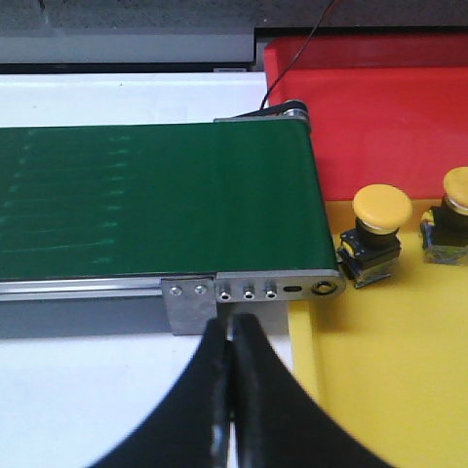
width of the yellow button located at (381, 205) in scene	3.7 cm.
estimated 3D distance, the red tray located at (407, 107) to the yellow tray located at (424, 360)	28.8 cm.
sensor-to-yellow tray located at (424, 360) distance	32.5 cm.
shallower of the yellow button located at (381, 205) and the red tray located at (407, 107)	The yellow button.
